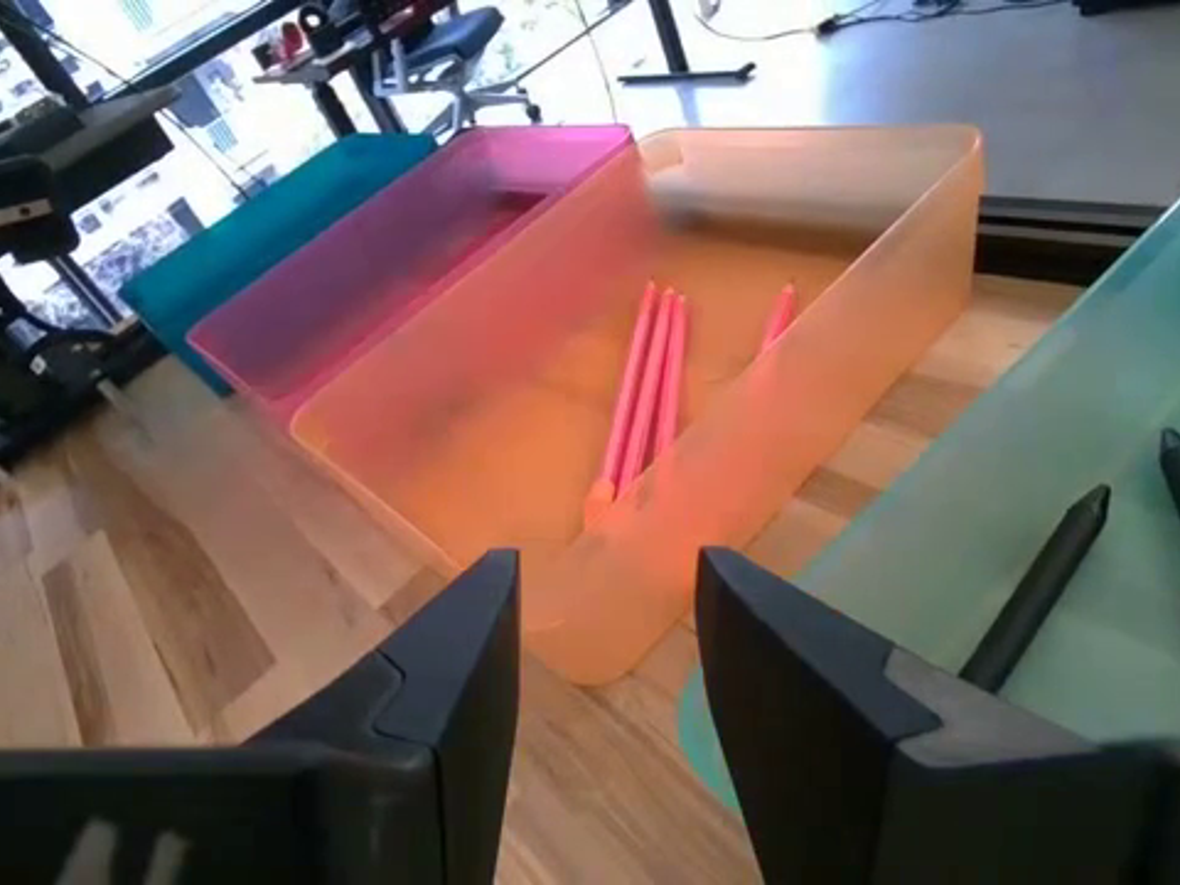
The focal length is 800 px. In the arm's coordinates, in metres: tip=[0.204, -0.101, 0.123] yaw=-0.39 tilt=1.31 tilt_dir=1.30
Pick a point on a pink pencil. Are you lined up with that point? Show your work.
Pink pencil: pixel (610, 463)
Going straight down, the gripper lands: below the image
Gap right in the image ≈ -0.035 m
Gap up in the image ≈ 0.191 m
Image right, in the arm's axes = (cos(yaw), sin(yaw)) = (cos(-0.39), sin(-0.39)) = (0.925, -0.380)
Image up, in the arm's axes = (-sin(yaw), cos(yaw)) = (0.380, 0.925)
Move = gap right · image right + gap up · image up = -0.035 · (0.925, -0.380) + 0.191 · (0.380, 0.925) = (0.040, 0.190) m
New position = tip + move = (0.204, -0.101) + (0.040, 0.190) = (0.244, 0.089) m
Distance to move = √(0.040² + 0.190²) = 0.194 m
Lined up (within 0.02 m)? 0.194 ≥ 0.02, so no
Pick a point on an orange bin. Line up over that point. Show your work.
Orange bin: pixel (458, 421)
Going straight down, the gripper lands: below the image
Gap right in the image ≈ -0.115 m
Gap up in the image ≈ 0.265 m
Image right, in the arm's axes = (cos(yaw), sin(yaw)) = (cos(-0.39), sin(-0.39)) = (0.925, -0.380)
Image up, in the arm's axes = (-sin(yaw), cos(yaw)) = (0.380, 0.925)
Move = gap right · image right + gap up · image up = -0.115 · (0.925, -0.380) + 0.265 · (0.380, 0.925) = (-0.006, 0.289) m
New position = tip + move = (0.204, -0.101) + (-0.006, 0.289) = (0.198, 0.188) m
Distance to move = √((-0.006)² + 0.289²) = 0.289 m
Lined up already (within 0.02 m)? 0.289 ≥ 0.02, so no
